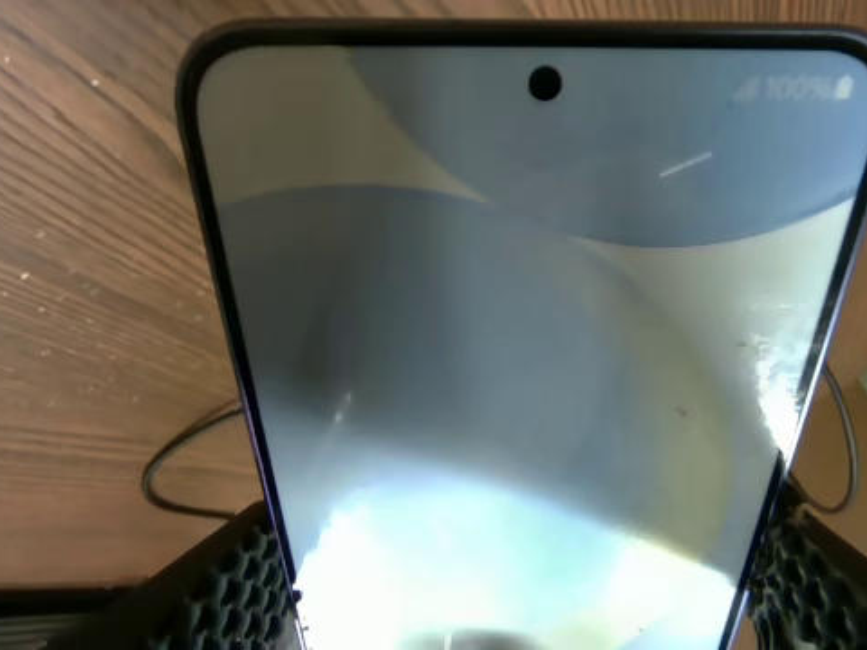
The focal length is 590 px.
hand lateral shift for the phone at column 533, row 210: right: 0.2 in
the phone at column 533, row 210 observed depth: 2.6 in
